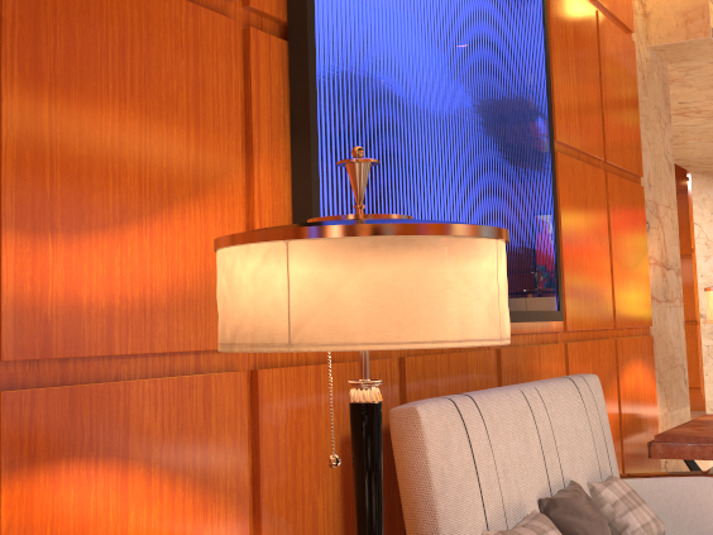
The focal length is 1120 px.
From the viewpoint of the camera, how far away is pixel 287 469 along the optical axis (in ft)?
8.70

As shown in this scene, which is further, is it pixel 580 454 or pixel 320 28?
pixel 580 454

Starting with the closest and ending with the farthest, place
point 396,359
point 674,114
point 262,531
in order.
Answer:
1. point 262,531
2. point 396,359
3. point 674,114

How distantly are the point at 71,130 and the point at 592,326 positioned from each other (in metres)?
3.43

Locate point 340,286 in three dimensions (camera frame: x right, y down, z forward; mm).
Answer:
(-22, 25, 1530)

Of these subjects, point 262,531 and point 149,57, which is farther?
point 262,531

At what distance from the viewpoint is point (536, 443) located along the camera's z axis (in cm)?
336

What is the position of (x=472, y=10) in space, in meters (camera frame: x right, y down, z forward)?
(0.39, -0.87, 3.78)

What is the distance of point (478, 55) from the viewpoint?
3.81m

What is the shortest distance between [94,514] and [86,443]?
13cm

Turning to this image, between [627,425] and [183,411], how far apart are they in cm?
360

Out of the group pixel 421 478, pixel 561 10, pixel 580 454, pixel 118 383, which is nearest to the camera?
pixel 118 383

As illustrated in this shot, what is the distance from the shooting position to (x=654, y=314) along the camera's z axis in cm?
633

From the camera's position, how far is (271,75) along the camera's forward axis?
8.77 feet

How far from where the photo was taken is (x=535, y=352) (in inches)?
170

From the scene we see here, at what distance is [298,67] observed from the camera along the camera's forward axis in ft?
8.97

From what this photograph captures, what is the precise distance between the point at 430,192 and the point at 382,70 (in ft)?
1.45

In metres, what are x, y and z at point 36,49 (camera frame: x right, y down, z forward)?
(-0.57, -0.39, 1.95)

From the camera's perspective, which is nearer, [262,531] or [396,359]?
[262,531]

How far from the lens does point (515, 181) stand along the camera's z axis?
160 inches

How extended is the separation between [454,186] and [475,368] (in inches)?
24.9

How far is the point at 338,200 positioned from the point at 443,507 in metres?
0.80

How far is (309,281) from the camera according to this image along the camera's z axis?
5.06ft
